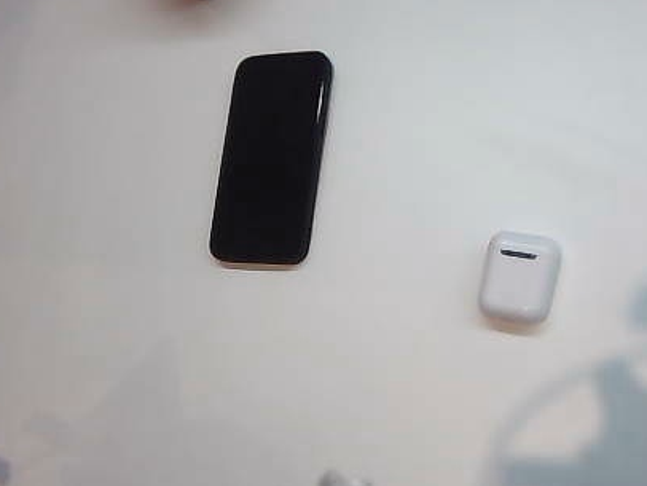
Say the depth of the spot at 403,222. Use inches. I'd say 19.5 inches.
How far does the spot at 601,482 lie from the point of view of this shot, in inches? Roughly 15.7 inches from the viewpoint.
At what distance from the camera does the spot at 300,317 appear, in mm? 511 millimetres.
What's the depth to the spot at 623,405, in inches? The camera is 16.0 inches from the spot at 623,405.
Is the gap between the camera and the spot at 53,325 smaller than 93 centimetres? Yes
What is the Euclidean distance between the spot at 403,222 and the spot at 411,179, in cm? Roughly 3.1 centimetres in a straight line.
